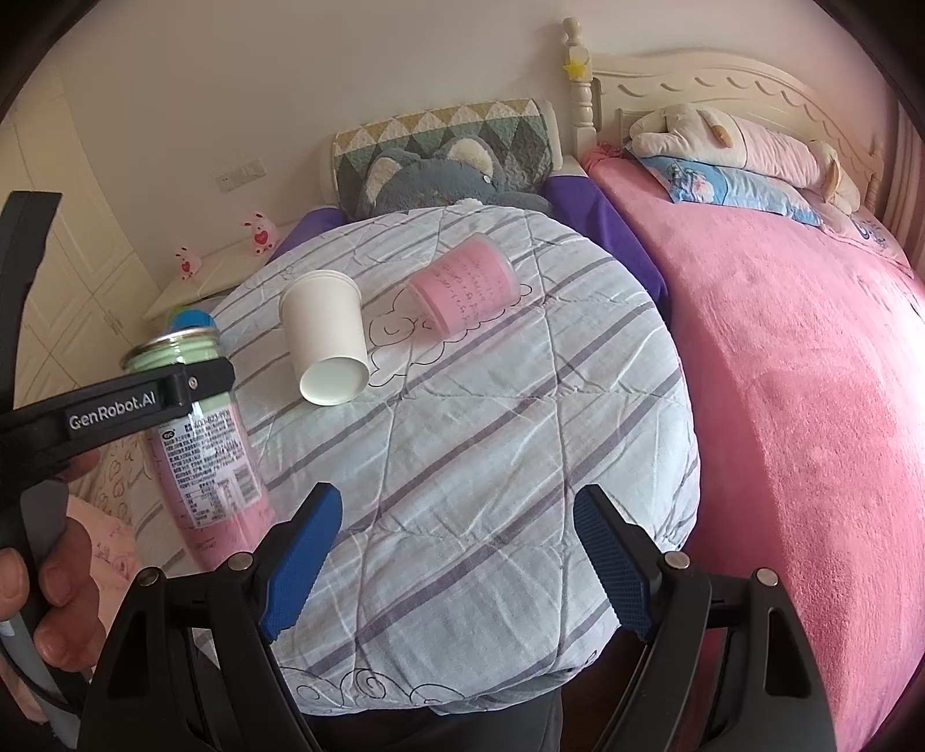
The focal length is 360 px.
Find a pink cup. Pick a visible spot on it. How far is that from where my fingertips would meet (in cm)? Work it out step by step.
Where the fingertips would meet: at (458, 495), depth ≈ 12.9 cm
Pink cup: at (467, 286), depth ≈ 24.5 cm
Ahead = object depth - fingertip depth = 24.5 - 12.9 = 11.6 cm
Right of the fingertips ≈ 0.7 cm
Down from the fingertips ≈ -11.5 cm
Distance = sqrt(ahead^2 + right^2 + down^2) = sqrt(11.6^2 + 0.7^2 + (-11.5)^2) = 16.3 cm
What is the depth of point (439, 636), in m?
0.150
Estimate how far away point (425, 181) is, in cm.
81.4
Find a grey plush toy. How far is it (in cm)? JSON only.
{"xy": [403, 181], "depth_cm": 82.6}
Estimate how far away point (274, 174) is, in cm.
107.7
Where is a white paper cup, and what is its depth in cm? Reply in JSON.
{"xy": [319, 309], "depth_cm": 24.7}
